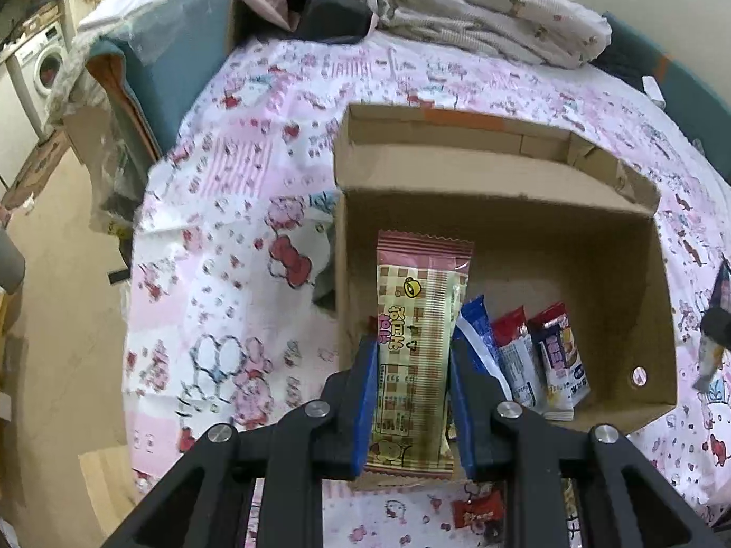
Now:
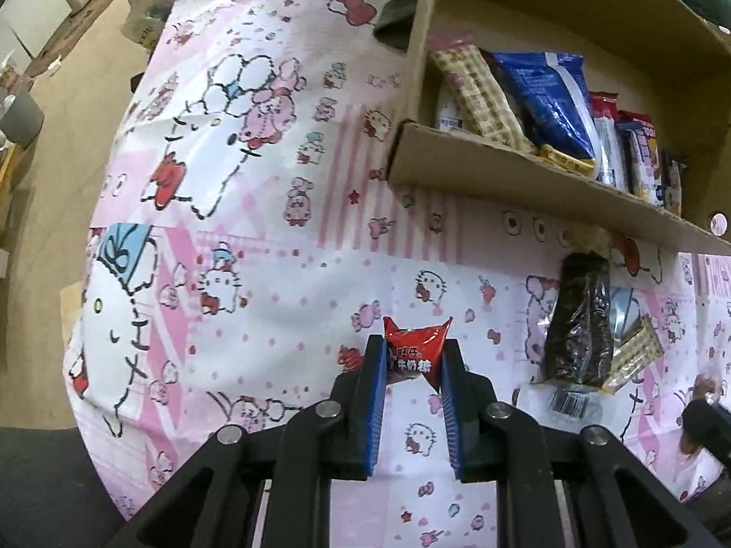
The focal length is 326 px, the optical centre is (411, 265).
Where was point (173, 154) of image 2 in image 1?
[189, 430]
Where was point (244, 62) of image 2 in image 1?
[217, 345]
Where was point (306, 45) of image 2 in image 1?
[262, 323]
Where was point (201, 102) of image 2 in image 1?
[196, 386]
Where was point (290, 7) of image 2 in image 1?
[238, 269]
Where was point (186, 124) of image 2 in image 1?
[190, 405]
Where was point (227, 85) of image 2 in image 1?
[211, 371]
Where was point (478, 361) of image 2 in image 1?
[436, 542]
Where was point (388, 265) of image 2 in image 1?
[363, 501]
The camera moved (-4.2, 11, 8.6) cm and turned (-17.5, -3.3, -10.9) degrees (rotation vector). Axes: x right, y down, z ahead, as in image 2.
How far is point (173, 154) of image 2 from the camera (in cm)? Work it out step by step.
Same point in image 1: (189, 430)
Lens distortion: too large to triangulate
Depth by eye: about 16.4 cm
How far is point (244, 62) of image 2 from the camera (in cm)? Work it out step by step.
Same point in image 1: (217, 345)
Lens distortion: too large to triangulate
Depth by eye: about 18.7 cm
